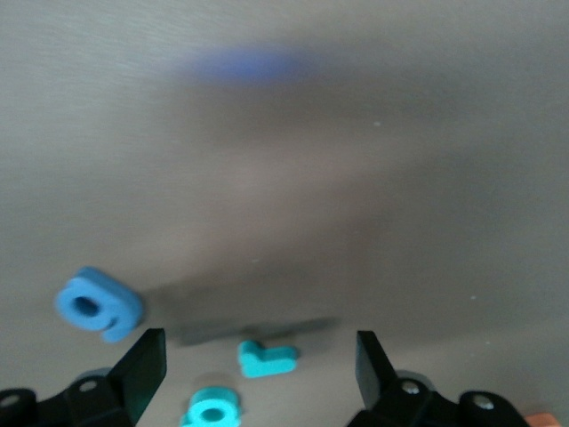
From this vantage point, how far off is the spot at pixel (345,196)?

about 5 inches

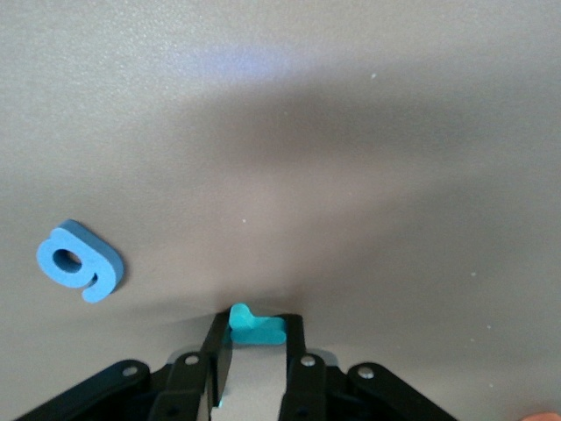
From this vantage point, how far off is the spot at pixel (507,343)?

about 6 inches

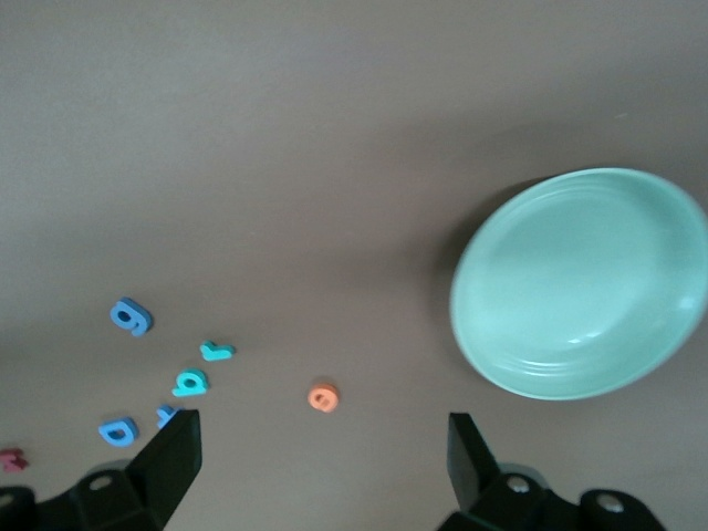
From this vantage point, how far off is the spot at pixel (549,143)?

about 12 inches

